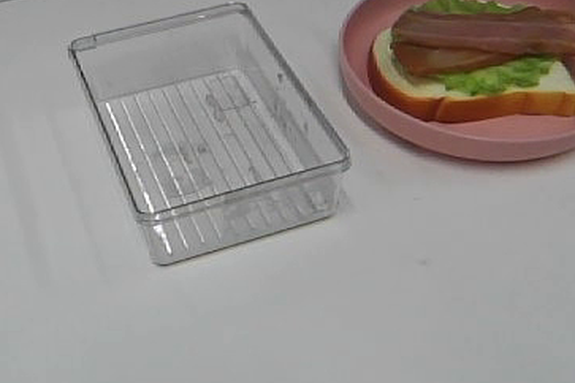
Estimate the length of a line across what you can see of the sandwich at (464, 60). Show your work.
Physical span ≈ 13.6 cm
Edge pixels: (373, 52), (568, 70)
Apparent span = √((568 − 373)² + (70 − 52)²) = 196 px
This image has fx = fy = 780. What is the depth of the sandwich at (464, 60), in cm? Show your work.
Depth = focal length × physical span ÷ apparent span = 780 × 13.6 ÷ 196 = 54.1 cm
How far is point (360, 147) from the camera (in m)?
0.542
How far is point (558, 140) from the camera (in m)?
0.505
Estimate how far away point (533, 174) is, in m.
0.520
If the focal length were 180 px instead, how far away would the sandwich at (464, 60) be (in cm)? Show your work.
Depth = focal length × physical span ÷ apparent span = 180 × 13.6 ÷ 196 = 12.5 cm
